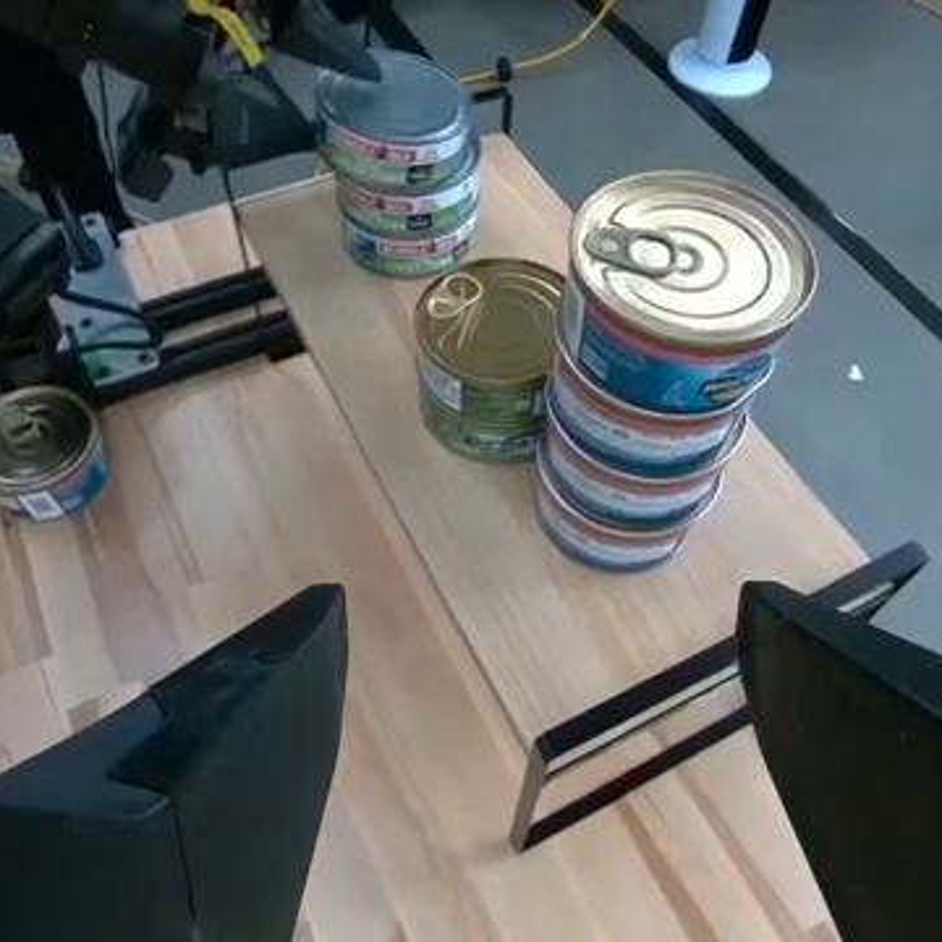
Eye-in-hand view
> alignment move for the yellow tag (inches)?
Slide 4.8 inches left and 4.2 inches up.
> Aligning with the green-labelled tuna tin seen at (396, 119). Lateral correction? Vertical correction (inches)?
It needs 2.2 inches left and 2.9 inches up.
